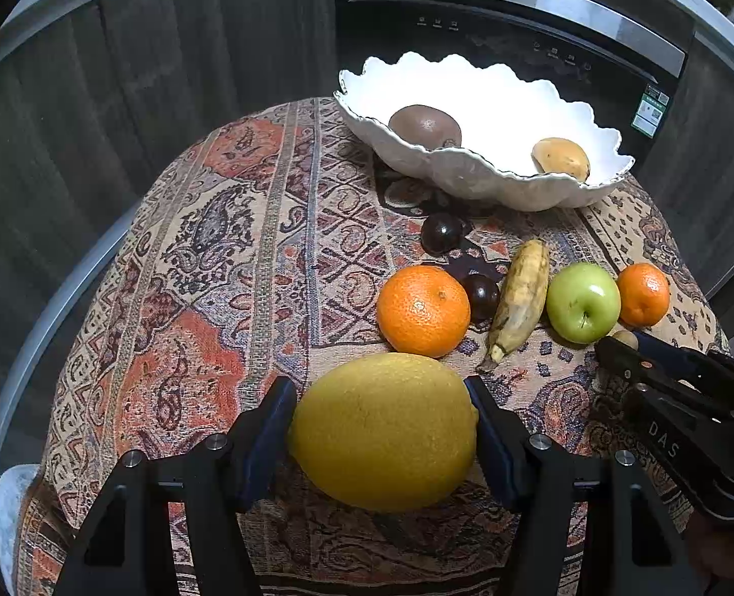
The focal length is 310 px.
1. Report the point-to-point distance between point 170,448 and point 145,412. I need it in inches. A rough figure will do. Say it as you would aloud.
one inch
2. How far away does point 170,448 sit from the point where this was shot? I need it in inches. A rough figure will do. Say it as you would aloud.
five inches
3. Which is nearer in depth, point 190,376 or point 196,204?
point 190,376
4. What distance separates point 407,279 from the camera? I need it in inches. A rough figure will do. Say it as you would aloud.
six inches
